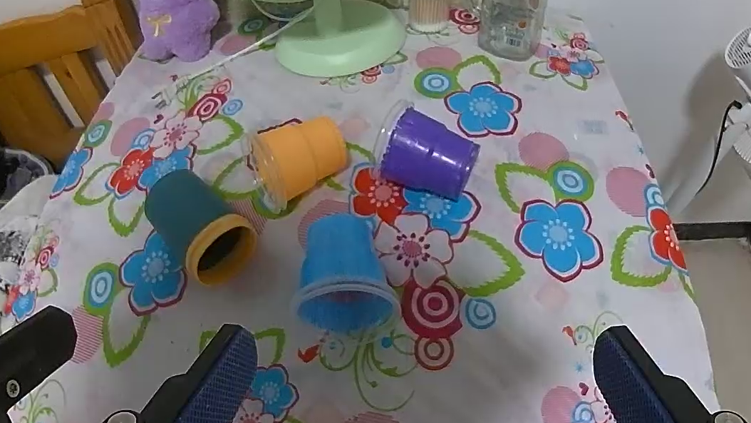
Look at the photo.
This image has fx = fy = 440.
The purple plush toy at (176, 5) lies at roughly forty-eight centimetres from the camera.
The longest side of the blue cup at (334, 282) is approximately nine centimetres.
